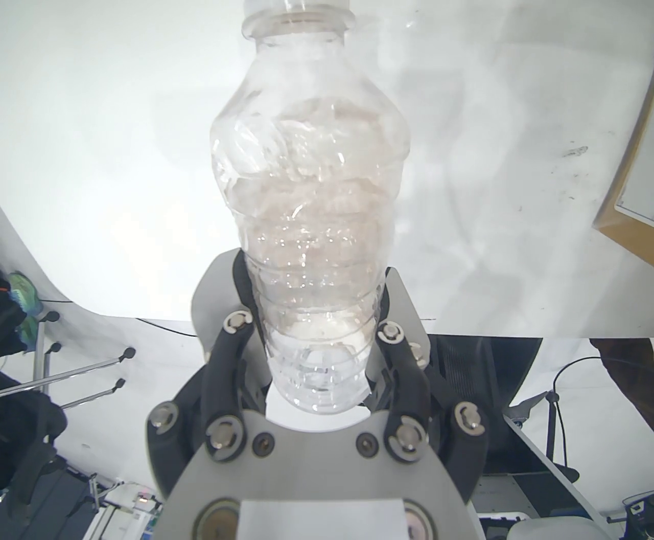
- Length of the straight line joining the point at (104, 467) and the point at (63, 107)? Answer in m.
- 4.73 m
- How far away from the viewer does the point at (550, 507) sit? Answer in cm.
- 39 cm
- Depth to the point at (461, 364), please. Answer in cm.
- 65 cm
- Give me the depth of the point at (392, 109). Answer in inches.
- 5 in
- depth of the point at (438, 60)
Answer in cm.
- 11 cm
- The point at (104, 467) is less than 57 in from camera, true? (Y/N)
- N
